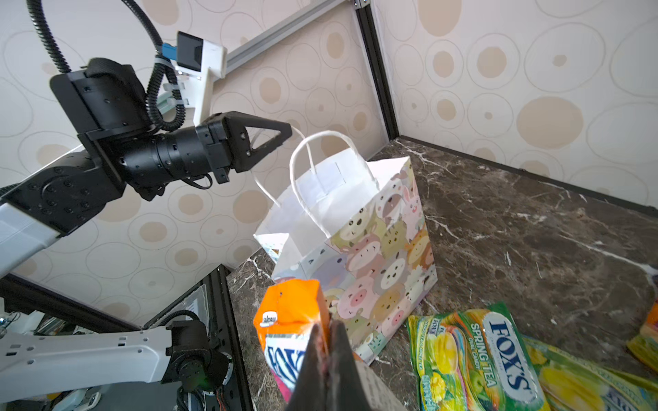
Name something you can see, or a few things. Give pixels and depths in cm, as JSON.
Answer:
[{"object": "yellow-green Spring Tea pouch", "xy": [477, 355], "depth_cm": 31.0}]

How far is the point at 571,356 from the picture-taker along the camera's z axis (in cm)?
28.2

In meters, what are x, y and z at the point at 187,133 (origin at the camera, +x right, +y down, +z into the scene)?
(-0.167, -0.078, 0.272)

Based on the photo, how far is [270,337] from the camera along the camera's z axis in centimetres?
9.1

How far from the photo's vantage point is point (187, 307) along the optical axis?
660 millimetres

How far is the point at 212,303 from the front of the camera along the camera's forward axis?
633mm

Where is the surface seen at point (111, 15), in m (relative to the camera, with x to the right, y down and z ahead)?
(-0.403, -0.327, 0.427)

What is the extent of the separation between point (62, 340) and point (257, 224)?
46.2 centimetres

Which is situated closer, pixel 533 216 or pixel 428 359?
pixel 428 359

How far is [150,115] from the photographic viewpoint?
0.257 m

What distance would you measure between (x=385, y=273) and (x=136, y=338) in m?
0.399

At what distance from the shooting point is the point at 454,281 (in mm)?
423

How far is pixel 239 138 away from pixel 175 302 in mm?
647

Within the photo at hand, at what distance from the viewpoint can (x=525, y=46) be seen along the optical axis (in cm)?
41.1

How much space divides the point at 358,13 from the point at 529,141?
1.716ft

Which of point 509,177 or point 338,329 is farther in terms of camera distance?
point 509,177

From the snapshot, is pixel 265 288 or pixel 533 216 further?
pixel 265 288

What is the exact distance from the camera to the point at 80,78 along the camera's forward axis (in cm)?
22.1
